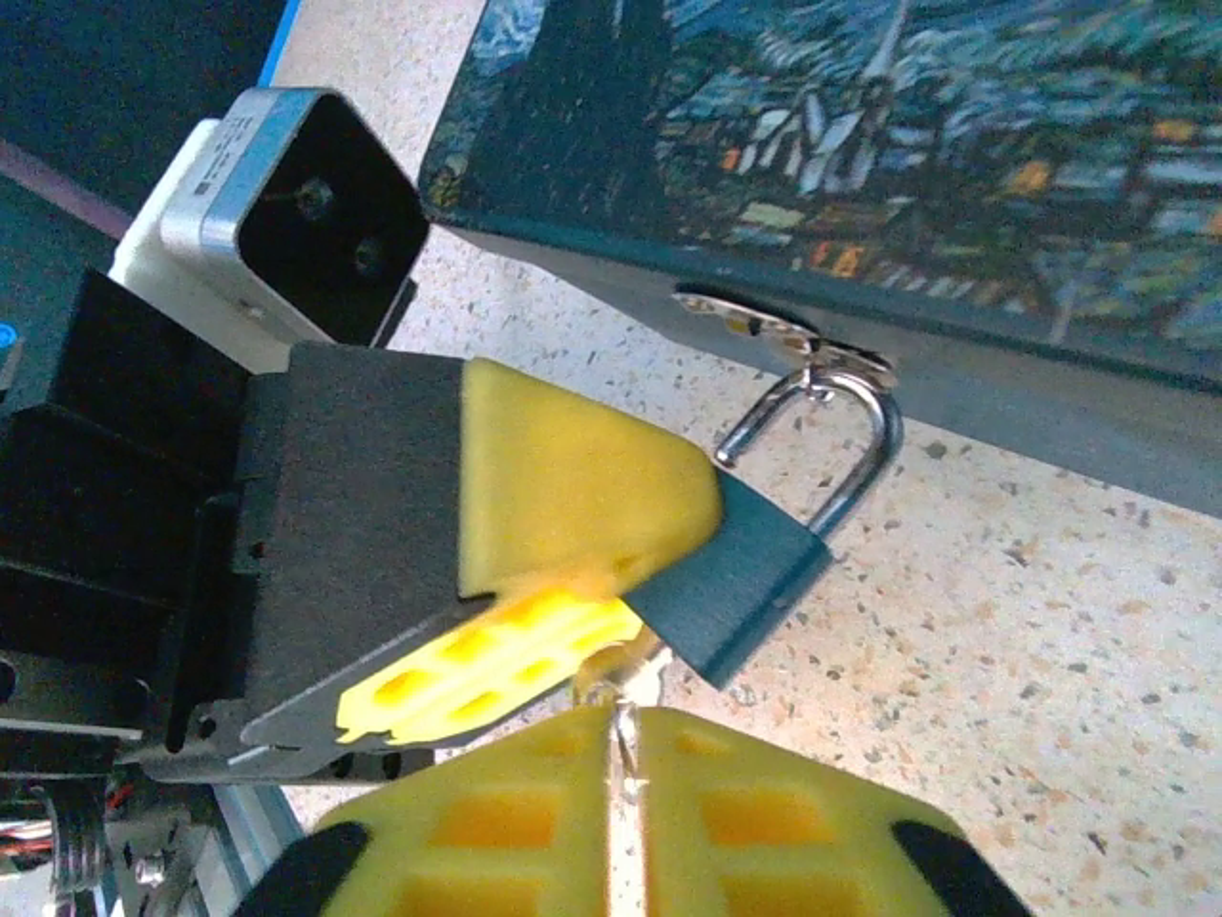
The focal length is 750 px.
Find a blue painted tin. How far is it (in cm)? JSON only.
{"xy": [860, 115], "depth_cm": 8.0}
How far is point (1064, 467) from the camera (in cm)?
12.3
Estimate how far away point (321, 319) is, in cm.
15.5
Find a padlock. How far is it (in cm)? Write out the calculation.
Position in the image: (755, 583)
Edge pixels: (679, 657), (855, 372)
Apparent span = √((855 - 679)² + (657 - 372)²) = 335 px
True span ≈ 4.5 cm
Depth = focal length · true span / apparent span = 750 · 4.5 / 335 = 10.1 cm
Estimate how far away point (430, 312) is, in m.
0.288
